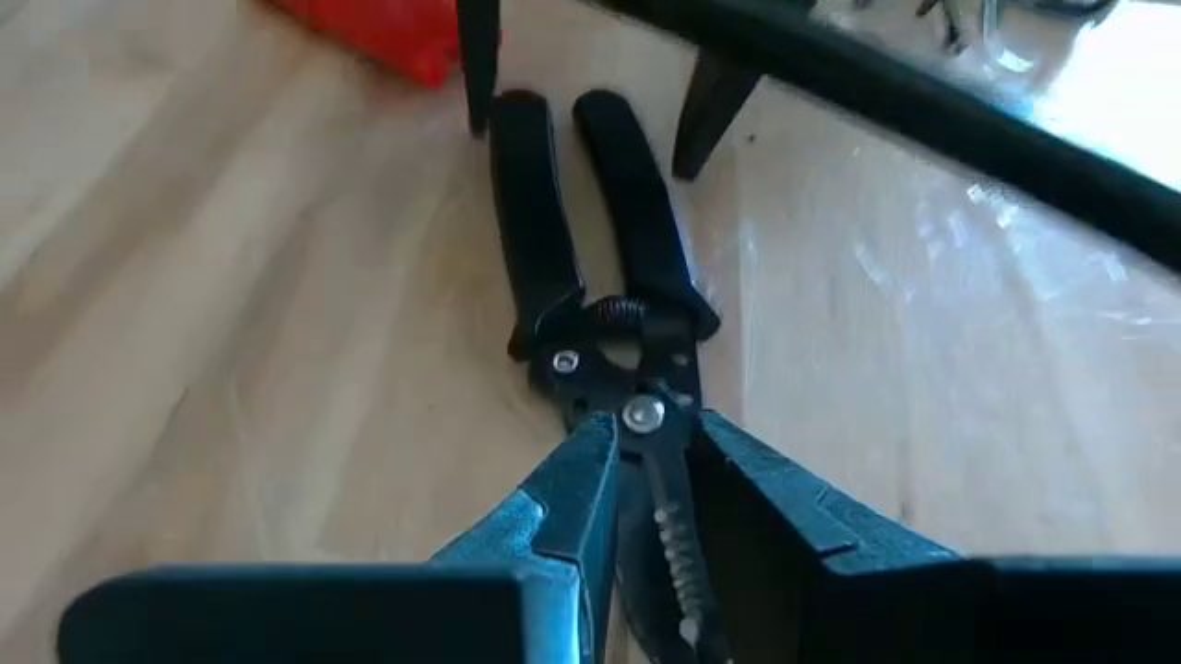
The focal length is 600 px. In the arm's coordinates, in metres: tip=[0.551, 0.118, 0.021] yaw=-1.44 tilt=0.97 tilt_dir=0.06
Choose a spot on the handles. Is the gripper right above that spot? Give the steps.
Handles: at (556, 205)
Where the gripper would land: (642, 473)
Offset right in the picture ≈ -0.021 m
Offset up in the picture ≈ 0.073 m
Picture right, in the arm's axes = (cos(yaw), sin(yaw)) = (cos(-1.44), sin(-1.44)) = (0.130, -0.991)
Picture up, in the arm's axes = (-sin(yaw), cos(yaw)) = (0.991, 0.130)
Move = offset right × picture right + offset up × picture up = -0.021 × (0.130, -0.991) + 0.073 × (0.991, 0.130) = (0.070, 0.030) m
Target = tip + move = (0.551, 0.118) + (0.070, 0.030) = (0.621, 0.148) m
Distance to move = √(0.070² + 0.030²) = 0.076 m
Lined up (within 0.02 m)? 0.076 ≥ 0.02, so no
